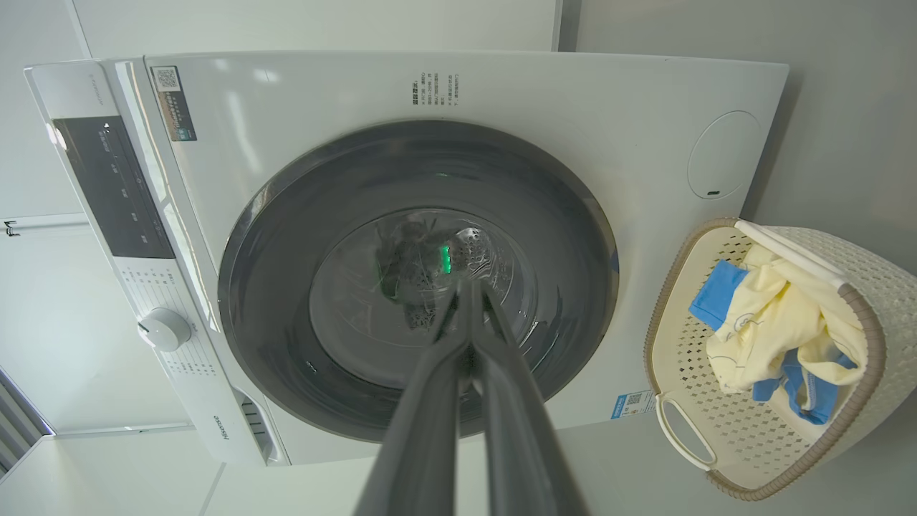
Query: Tell which is farther away: the blue label or the dark display panel.
Result: the blue label
Query: How far does the dark display panel extend at its longest?
Result: 0.135m
